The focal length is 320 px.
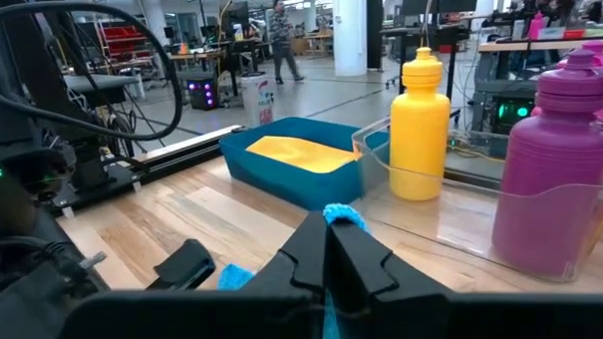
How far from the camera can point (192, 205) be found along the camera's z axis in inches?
19.33

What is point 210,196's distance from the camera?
515mm

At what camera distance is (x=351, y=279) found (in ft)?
0.237

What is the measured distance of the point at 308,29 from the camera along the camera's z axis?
227.34 inches

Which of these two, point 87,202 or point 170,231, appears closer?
point 170,231

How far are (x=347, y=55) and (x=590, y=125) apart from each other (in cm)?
560.8

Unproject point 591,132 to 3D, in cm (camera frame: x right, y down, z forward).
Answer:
(22.5, -2.9, 25.4)

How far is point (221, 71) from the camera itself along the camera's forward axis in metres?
4.960

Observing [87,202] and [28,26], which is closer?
[28,26]

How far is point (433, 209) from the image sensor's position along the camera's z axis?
36.6 centimetres

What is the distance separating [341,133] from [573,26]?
292.6cm

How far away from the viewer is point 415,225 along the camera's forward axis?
0.398 meters

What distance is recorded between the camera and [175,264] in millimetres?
222

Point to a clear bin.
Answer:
[446,204]

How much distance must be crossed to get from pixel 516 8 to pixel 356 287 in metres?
3.663

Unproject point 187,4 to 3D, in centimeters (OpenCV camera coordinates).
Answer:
(-170.9, -248.2, 482.4)

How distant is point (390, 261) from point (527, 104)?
3061 millimetres

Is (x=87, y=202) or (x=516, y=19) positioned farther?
(x=516, y=19)

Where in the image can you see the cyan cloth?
(343, 208)
